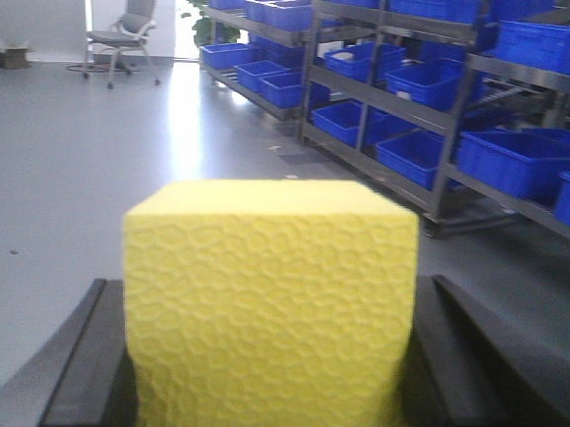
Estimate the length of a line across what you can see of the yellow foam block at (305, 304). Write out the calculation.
Actual span ≈ 5.1 cm
Edges: (125, 304), (414, 304)
Span in the image = 414 − 125 = 289 px
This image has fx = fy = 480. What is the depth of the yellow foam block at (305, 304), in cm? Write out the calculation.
Distance from the camera = focal length × actual span / span in the image = 480 × 5.1 / 289 = 8.5 cm
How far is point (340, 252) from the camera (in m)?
0.083
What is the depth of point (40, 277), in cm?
181.0
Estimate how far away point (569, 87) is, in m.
1.802
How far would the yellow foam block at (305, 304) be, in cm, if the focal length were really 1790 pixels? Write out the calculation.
Distance from the camera = focal length × actual span / span in the image = 1790 × 5.1 / 289 = 31.6 cm
